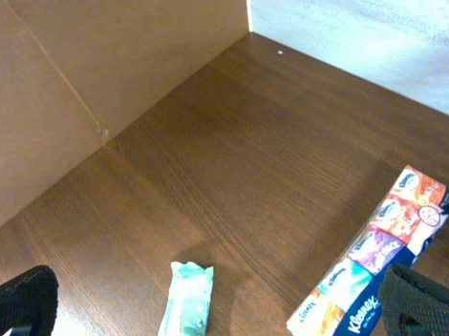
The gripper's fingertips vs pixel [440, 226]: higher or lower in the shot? lower
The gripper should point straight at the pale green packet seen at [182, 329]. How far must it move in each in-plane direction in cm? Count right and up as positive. (-5.6, -25.6)
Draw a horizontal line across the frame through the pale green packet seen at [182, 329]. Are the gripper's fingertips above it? yes
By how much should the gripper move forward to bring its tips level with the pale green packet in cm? 17.6
